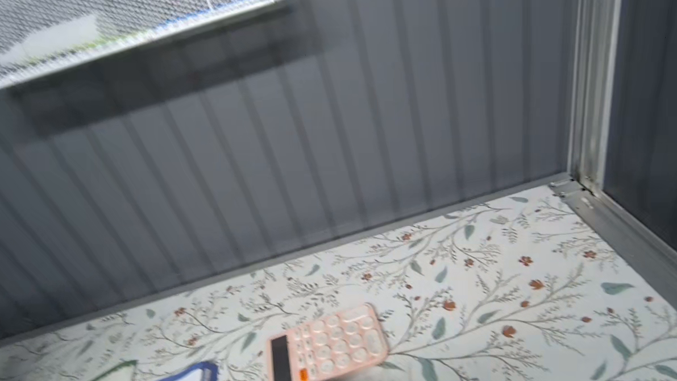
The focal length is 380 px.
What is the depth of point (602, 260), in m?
0.48
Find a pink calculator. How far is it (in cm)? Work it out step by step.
Position in the image: (337, 345)
Opposite edges: (268, 368), (381, 329)
Size in pixels = √((381 - 268)² + (368 - 329)²) = 120 px
Actual size ≈ 14.3 cm
Distance from the camera = focal length × actual size / size in pixels = 380 × 14.3 / 120 = 45.3 cm
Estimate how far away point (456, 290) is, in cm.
50.0
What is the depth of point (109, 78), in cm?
50.8
